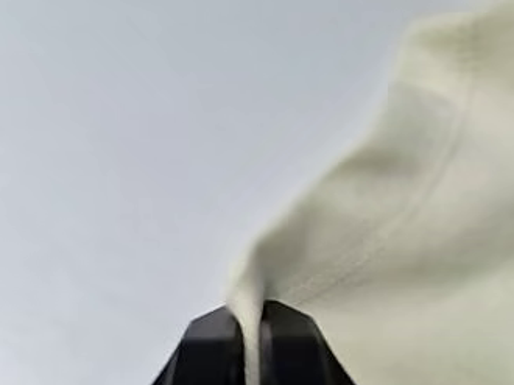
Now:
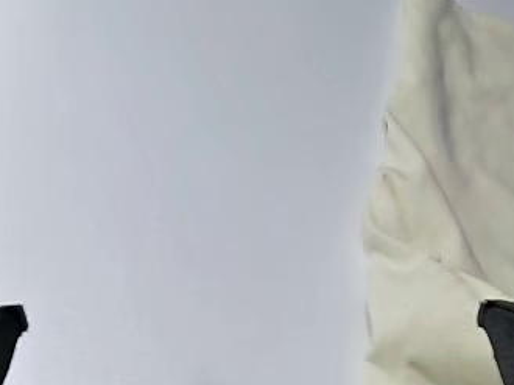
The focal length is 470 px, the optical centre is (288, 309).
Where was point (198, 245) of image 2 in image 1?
out of view
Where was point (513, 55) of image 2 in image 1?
out of view
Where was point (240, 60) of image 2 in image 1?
out of view
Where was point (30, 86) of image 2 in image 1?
out of view
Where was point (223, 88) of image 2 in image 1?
out of view
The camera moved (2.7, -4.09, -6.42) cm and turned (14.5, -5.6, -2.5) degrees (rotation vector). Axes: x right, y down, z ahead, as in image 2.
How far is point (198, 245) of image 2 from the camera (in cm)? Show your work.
Same point in image 1: out of view, so can't triangulate
Depth by eye ~ 19.2 cm
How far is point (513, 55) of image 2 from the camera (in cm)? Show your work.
Same point in image 1: out of view, so can't triangulate
Depth by eye ~ 31.1 cm
